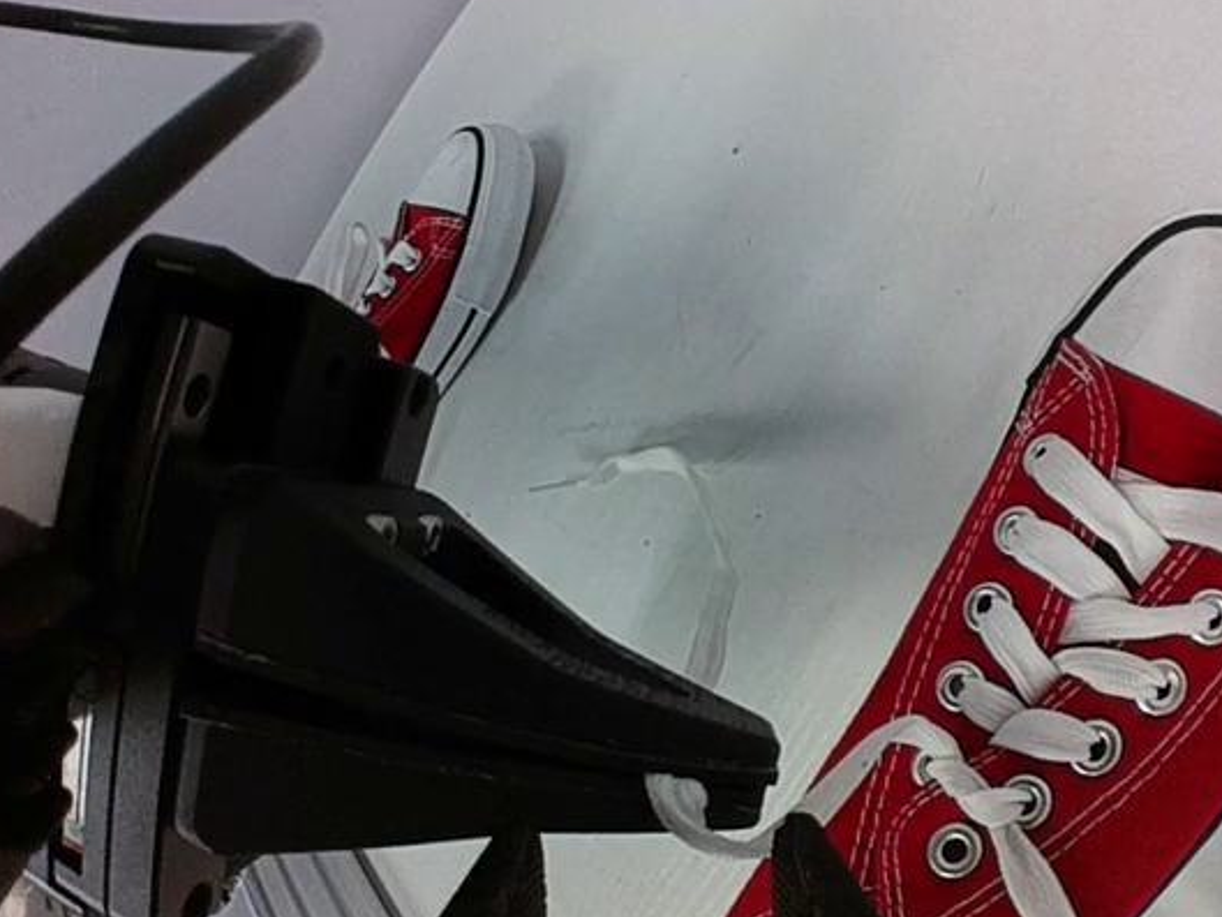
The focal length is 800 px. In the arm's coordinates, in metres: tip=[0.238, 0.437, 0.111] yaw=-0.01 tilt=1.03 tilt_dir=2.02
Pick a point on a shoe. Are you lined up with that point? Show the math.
Shoe: pixel (1109, 661)
Going straight down, the gripper lands at: (715, 838)
Error right in the picture ≈ 0.050 m
Error up in the picture ≈ 0.022 m
Picture right, in the arm's axes = (cos(yaw), sin(yaw)) = (cos(-0.01), sin(-0.01)) = (1.000, -0.010)
Picture up, in the arm's axes = (-sin(yaw), cos(yaw)) = (0.010, 1.000)
Move = error right × picture right + error up × picture up = 0.050 × (1.000, -0.010) + 0.022 × (0.010, 1.000) = (0.050, 0.021) m
New position = tip + move = (0.238, 0.437) + (0.050, 0.021) = (0.288, 0.458) m
Length of the move = √(0.050² + 0.021²) = 0.054 m
Lined up (within 0.02 m)? 0.054 ≥ 0.02, so no
